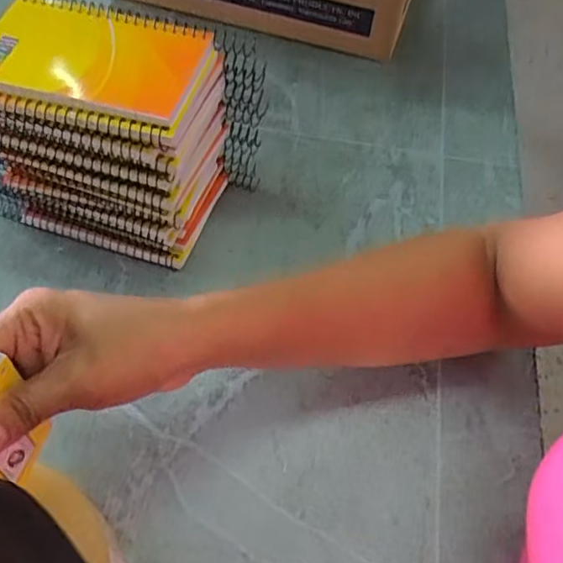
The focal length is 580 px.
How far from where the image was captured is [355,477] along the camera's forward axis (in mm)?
350

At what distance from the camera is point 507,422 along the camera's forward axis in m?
0.375

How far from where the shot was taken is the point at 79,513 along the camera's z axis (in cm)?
32.5

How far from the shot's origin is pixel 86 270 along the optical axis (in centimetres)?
41.3

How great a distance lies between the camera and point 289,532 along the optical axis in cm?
33.1

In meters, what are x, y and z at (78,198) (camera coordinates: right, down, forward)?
(-0.138, -0.056, 0.389)

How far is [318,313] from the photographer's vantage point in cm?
31.2

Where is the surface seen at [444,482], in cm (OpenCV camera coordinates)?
(9.5, 11.7, 35.1)

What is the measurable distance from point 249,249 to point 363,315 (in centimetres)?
13.9

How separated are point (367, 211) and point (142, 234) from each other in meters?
0.176

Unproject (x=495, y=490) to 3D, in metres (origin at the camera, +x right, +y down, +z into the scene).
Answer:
(0.124, 0.121, 0.351)

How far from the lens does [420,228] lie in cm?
45.1

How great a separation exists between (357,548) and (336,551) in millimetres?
12

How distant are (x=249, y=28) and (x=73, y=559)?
502 mm

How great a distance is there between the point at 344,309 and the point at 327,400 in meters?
0.082

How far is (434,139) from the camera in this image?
497 mm

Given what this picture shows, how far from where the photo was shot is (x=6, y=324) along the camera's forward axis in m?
0.244

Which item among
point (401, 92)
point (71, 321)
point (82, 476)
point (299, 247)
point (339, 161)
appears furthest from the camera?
point (401, 92)

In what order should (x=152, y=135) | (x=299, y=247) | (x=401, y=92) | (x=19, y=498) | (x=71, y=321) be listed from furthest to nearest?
(x=401, y=92) → (x=299, y=247) → (x=152, y=135) → (x=71, y=321) → (x=19, y=498)

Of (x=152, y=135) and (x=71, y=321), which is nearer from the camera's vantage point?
(x=71, y=321)

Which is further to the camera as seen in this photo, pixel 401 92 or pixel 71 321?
pixel 401 92

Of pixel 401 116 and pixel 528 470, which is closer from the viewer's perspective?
pixel 528 470

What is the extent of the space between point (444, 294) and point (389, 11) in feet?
1.874
